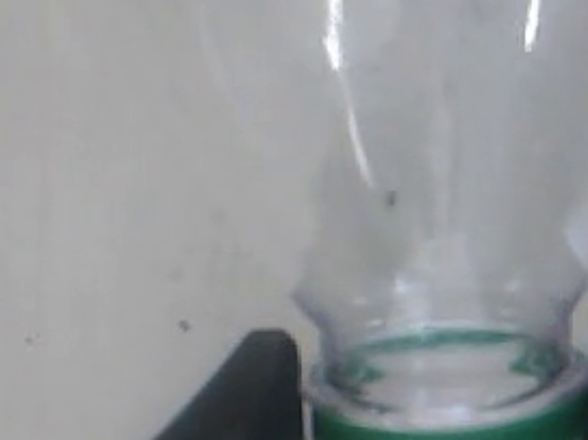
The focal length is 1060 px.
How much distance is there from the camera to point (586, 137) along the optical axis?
0.126m

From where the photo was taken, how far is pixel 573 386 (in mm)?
111

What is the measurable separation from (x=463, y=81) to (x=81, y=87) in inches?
2.09

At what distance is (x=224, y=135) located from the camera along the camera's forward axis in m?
0.142

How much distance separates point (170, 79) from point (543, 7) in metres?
0.050

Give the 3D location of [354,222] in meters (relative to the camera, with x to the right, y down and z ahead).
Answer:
(0.008, 0.000, 0.136)

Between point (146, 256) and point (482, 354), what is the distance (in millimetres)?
55

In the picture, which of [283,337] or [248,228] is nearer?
[283,337]

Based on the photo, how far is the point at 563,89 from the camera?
0.411ft

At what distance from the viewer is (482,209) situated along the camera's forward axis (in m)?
0.130

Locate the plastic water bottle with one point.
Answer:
(441, 66)

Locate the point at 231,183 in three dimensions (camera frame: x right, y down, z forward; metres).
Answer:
(-0.008, -0.005, 0.144)

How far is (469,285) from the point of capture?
12.8cm

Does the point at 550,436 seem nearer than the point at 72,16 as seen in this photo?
Yes

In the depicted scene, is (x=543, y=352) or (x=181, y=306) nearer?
(x=543, y=352)

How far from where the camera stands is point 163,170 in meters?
0.147

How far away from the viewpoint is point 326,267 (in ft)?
0.456
